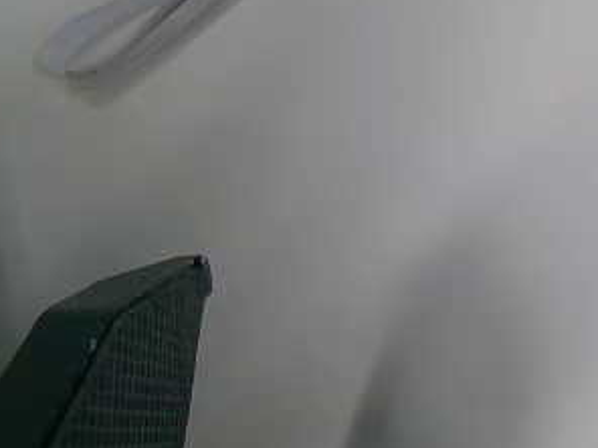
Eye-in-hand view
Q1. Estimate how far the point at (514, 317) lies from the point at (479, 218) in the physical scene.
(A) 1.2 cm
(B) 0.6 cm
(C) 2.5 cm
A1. (C) 2.5 cm

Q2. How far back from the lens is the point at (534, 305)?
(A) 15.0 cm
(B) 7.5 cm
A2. (A) 15.0 cm

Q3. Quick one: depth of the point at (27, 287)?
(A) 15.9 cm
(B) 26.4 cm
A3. (A) 15.9 cm

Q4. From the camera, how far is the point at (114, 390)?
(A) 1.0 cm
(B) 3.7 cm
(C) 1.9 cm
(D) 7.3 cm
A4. (D) 7.3 cm

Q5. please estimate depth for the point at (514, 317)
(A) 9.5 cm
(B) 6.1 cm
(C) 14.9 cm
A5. (C) 14.9 cm

